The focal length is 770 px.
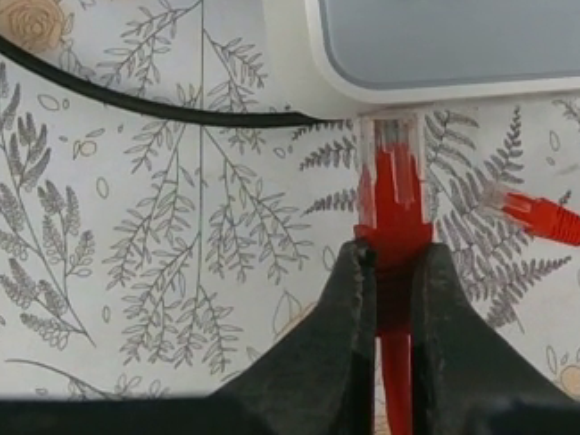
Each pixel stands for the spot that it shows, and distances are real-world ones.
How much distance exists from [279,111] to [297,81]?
180 millimetres

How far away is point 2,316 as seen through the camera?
296mm

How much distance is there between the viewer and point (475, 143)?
31.6 centimetres

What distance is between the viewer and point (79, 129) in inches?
12.14

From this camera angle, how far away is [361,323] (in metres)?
0.10

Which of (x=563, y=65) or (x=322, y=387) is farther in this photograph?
(x=563, y=65)

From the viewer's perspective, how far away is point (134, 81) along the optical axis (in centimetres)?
31.3

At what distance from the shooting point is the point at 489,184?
31.3 centimetres

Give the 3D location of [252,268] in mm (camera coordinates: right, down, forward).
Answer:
(-13, 19, 303)

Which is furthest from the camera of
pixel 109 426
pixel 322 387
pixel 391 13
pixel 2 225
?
pixel 2 225

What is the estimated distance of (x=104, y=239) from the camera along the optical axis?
0.991 ft

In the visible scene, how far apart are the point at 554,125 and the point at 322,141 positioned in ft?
0.33

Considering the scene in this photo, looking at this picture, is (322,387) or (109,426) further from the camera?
(322,387)

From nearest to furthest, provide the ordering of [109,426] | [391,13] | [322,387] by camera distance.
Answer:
[109,426] → [322,387] → [391,13]

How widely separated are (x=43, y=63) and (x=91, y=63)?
0.73 inches

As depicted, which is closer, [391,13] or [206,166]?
[391,13]

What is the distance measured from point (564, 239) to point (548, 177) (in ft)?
0.09

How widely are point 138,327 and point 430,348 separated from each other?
0.22 metres

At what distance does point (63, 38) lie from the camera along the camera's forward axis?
31.4 cm

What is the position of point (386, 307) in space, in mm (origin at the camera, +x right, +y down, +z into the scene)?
(14, 13, 109)

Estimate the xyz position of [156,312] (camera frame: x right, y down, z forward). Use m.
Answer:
(-0.048, 0.035, 0.298)

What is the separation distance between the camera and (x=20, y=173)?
0.999 ft
